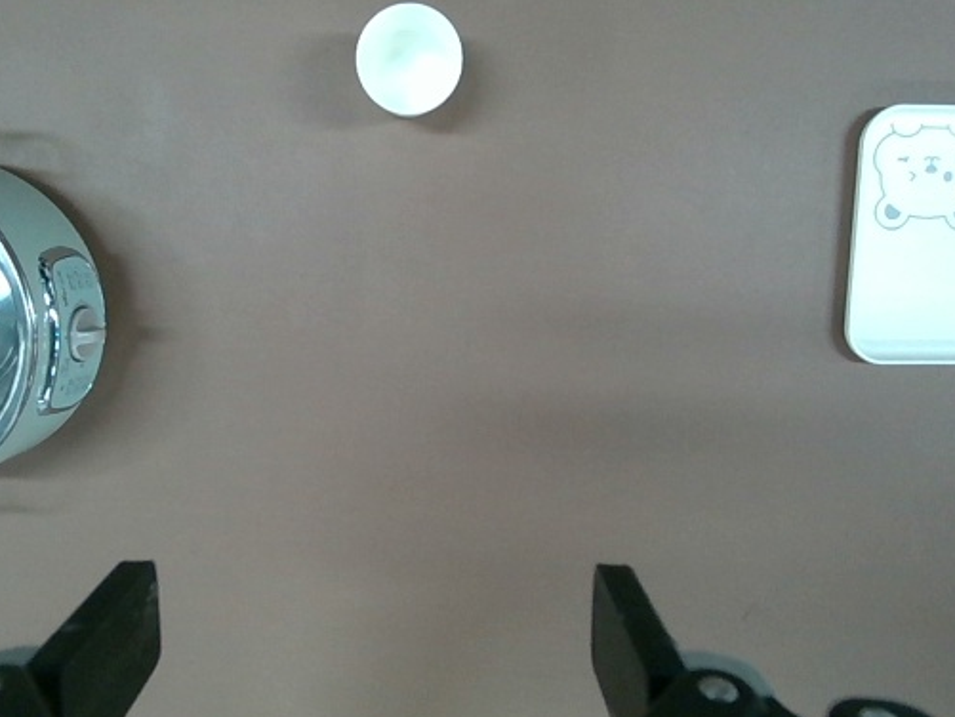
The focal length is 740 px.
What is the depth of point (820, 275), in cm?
64.1
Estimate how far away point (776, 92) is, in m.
0.621
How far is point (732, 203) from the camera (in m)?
0.631
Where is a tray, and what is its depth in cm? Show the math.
Location: (940, 241)
Opposite edges: (934, 105), (934, 363)
Size in the image = 363 − 105 = 258 px
Real size ≈ 22.2 cm
Depth = focal length × real size ÷ size in the image = 740 × 22.2 ÷ 258 = 63.7 cm
